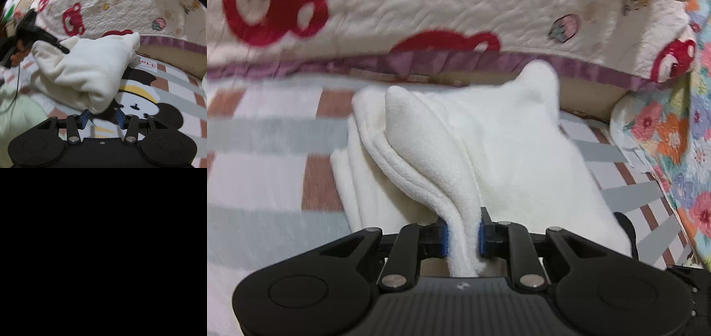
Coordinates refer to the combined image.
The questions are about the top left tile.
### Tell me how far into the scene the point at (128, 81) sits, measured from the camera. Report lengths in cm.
roughly 28.9 centimetres

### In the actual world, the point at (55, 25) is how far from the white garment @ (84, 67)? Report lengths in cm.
roughly 73.1 centimetres

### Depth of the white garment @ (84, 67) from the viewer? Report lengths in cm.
roughly 17.4 centimetres

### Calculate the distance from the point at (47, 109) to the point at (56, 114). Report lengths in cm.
roughly 3.6 centimetres

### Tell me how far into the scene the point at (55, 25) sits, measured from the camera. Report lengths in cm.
roughly 60.0 centimetres

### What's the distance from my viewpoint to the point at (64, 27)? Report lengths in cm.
roughly 58.3 centimetres

